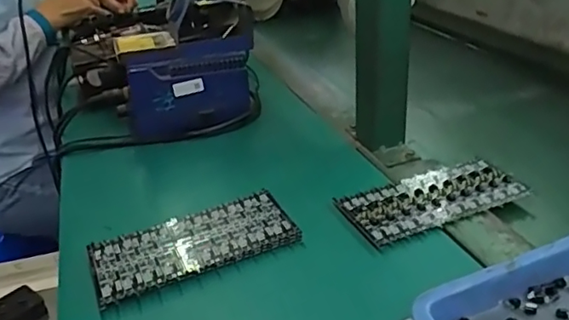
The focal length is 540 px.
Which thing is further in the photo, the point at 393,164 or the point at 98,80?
the point at 98,80

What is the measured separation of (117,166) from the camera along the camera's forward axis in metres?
0.620

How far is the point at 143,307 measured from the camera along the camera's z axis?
40.0 centimetres

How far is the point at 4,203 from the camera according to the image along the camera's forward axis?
3.278 ft

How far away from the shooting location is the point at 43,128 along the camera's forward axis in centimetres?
104.4

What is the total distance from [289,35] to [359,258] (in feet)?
2.259

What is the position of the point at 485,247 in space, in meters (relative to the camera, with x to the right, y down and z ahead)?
(0.158, 0.069, 0.427)

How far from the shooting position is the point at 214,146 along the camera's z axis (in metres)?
0.632

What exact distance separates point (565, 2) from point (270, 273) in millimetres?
729

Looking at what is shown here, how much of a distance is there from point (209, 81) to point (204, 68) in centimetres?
1.6

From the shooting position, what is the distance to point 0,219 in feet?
3.320

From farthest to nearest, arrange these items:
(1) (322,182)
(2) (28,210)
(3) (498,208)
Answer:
(2) (28,210) → (1) (322,182) → (3) (498,208)

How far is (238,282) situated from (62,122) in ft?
1.434

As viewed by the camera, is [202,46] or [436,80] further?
[436,80]

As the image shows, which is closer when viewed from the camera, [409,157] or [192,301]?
[192,301]

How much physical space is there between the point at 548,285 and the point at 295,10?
38.15 inches

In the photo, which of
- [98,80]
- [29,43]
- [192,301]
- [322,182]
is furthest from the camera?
[29,43]

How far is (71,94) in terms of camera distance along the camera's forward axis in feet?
2.582

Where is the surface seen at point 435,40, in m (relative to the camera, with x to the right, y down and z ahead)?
(0.258, -0.204, 0.926)

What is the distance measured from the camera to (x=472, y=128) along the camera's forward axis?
0.647 meters

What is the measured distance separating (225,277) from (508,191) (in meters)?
0.263

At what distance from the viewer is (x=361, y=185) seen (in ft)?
1.679

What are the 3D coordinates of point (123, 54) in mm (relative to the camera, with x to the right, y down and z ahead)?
(-188, -123, 631)
